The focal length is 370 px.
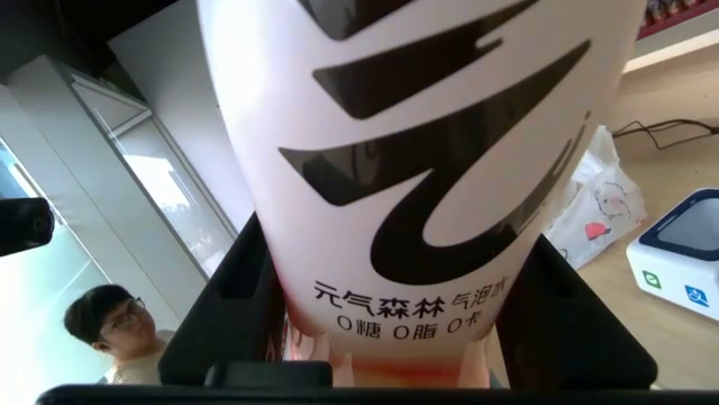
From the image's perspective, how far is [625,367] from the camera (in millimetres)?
66

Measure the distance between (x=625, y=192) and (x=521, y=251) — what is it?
0.559 metres

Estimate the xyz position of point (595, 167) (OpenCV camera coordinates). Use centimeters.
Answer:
(36.3, -5.6, 55.6)

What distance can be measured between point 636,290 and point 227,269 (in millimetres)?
470

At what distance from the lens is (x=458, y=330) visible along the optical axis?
0.265 feet

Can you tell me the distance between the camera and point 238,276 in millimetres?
88

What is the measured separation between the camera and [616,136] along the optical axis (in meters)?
0.804

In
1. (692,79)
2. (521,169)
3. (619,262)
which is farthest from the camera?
(692,79)

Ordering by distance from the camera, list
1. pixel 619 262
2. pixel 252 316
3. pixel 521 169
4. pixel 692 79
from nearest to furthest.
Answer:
1. pixel 521 169
2. pixel 252 316
3. pixel 619 262
4. pixel 692 79

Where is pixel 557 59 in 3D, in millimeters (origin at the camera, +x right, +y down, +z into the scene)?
(26, -19, 47)

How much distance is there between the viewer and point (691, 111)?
2.141 feet

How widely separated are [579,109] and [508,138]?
1.1cm

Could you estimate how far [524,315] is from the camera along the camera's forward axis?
0.268ft

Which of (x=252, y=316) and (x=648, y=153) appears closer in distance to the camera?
(x=252, y=316)

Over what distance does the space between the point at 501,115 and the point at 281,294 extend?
6.6 centimetres

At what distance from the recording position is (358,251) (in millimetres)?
65

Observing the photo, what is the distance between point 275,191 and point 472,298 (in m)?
0.045

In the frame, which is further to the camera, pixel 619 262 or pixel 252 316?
pixel 619 262

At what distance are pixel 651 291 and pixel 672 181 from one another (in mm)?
277

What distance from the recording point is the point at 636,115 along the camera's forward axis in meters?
0.756

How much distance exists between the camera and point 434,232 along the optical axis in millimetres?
62

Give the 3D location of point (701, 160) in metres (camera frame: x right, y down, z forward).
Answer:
(0.530, -0.068, 0.562)

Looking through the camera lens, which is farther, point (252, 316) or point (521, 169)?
point (252, 316)
